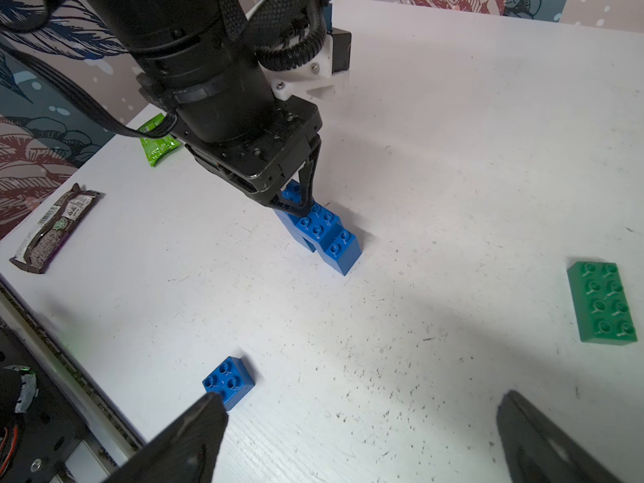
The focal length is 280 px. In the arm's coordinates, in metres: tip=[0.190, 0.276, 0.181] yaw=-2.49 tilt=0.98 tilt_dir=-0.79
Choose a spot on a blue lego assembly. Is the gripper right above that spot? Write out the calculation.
Blue lego assembly: at (229, 381)
Where the gripper would land: (399, 411)
Gap right in the image ≈ -0.152 m
Gap up in the image ≈ 0.020 m
Image right, in the arm's axes = (cos(yaw), sin(yaw)) = (cos(-2.49), sin(-2.49)) = (-0.795, -0.606)
Image up, in the arm's axes = (-sin(yaw), cos(yaw)) = (0.606, -0.795)
Move = gap right * image right + gap up * image up = -0.152 * (-0.795, -0.606) + 0.020 * (0.606, -0.795) = (0.133, 0.076) m
Goal = tip + move = (0.190, 0.276) + (0.133, 0.076) = (0.323, 0.352) m
Distance to move = sqrt(0.133^2 + 0.076^2) = 0.153 m
Lined up (within 0.02 m)? 0.153 >= 0.02, so no
